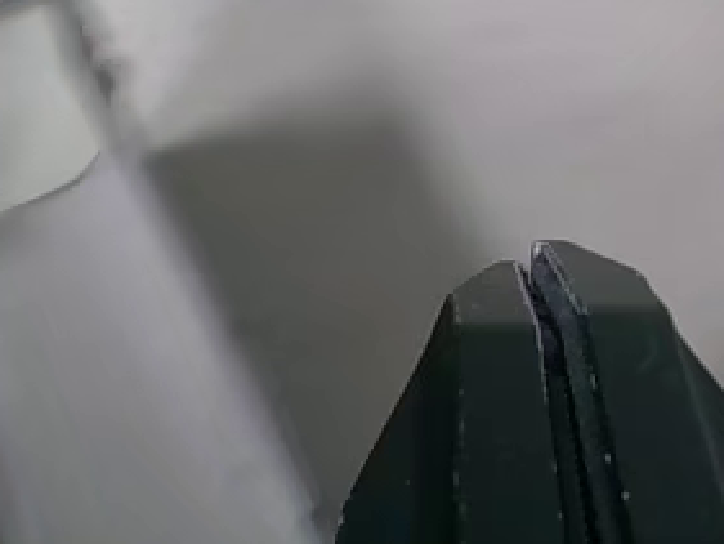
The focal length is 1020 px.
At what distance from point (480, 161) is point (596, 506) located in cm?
8.3

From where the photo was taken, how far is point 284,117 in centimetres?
15.5

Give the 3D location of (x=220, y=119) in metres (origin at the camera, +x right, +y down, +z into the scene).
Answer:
(-0.022, -0.023, 0.158)

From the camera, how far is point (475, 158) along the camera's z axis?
142mm

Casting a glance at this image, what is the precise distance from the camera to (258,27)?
0.540 feet

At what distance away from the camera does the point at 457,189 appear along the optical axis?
0.14 metres

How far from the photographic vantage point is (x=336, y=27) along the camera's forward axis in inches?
6.29

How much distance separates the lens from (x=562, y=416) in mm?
72

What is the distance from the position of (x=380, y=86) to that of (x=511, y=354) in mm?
86

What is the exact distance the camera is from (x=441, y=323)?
0.08 metres

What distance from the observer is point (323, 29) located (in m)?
0.16

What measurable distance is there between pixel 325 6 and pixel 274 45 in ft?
0.03

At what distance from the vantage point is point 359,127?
0.15 metres

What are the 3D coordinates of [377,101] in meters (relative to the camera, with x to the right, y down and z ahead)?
(0.002, -0.025, 0.151)

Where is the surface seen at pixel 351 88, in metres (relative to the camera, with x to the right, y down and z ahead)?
(-0.001, -0.028, 0.153)
